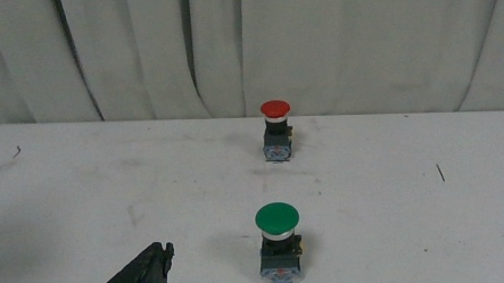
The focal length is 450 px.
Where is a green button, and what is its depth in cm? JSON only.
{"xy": [277, 217], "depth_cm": 39.1}
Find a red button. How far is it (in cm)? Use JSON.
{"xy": [277, 108], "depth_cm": 58.0}
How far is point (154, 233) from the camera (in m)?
0.49
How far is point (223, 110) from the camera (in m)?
0.71
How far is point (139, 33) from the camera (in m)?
0.61
